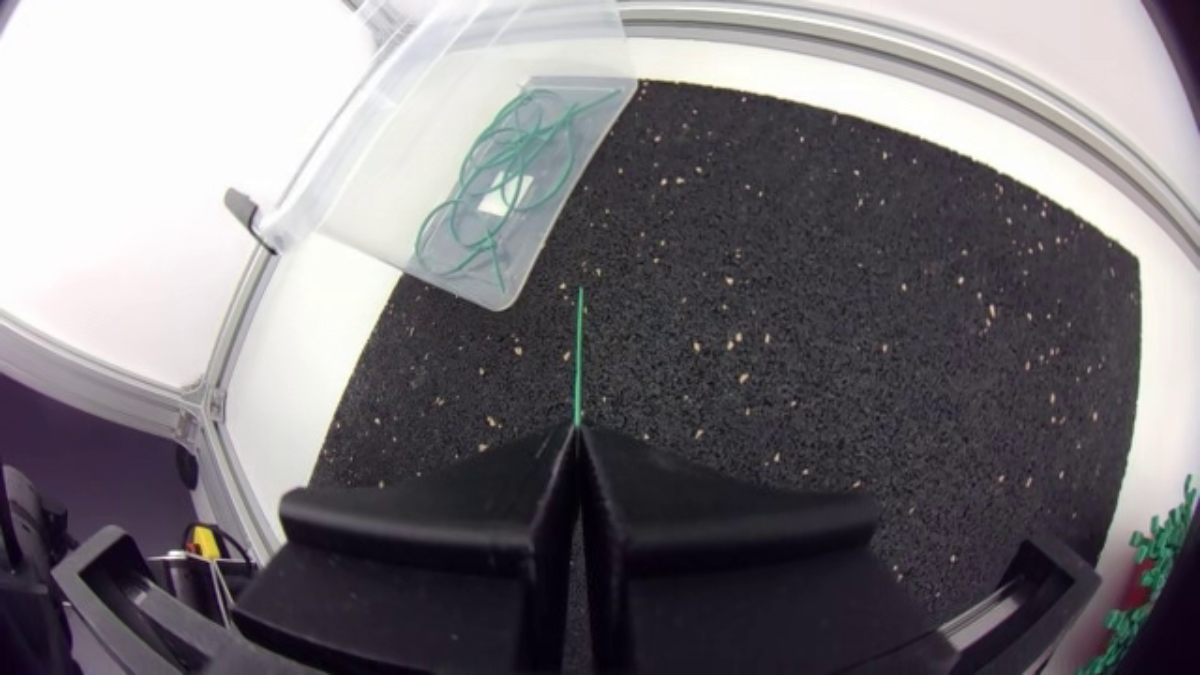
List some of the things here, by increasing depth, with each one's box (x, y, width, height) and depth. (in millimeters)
1. clear plastic container: [255, 0, 381, 311], 209 mm
2. black speckled rubber mat: [313, 82, 827, 537], 224 mm

